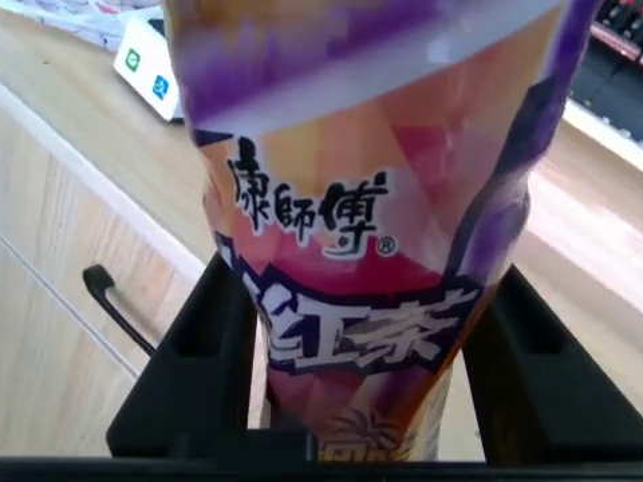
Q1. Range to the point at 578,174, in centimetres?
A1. 54.7 centimetres

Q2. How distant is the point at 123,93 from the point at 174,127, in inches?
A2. 2.4 inches

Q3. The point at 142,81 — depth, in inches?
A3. 15.5 inches

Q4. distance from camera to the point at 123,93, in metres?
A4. 0.407 metres

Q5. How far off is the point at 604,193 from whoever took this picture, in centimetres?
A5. 54.0 centimetres

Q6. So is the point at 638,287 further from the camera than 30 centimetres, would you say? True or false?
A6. true

